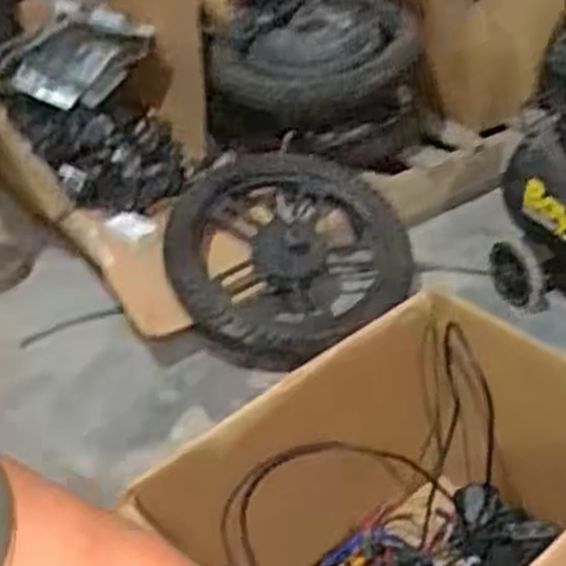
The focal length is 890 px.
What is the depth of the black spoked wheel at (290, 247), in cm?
142.5
